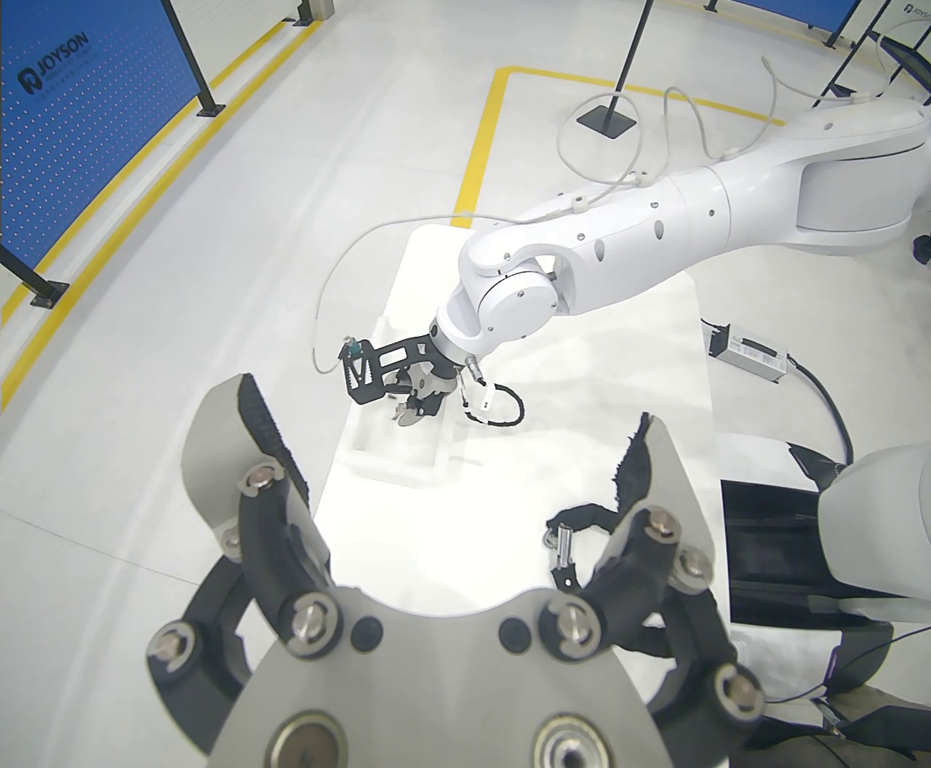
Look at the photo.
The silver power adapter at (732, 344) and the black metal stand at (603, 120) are 1.699 m apart.
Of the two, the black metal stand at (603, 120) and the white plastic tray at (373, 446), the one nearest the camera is the white plastic tray.
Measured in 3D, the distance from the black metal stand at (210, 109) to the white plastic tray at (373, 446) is 2.772 m.
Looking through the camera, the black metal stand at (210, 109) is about 2.058 m away.
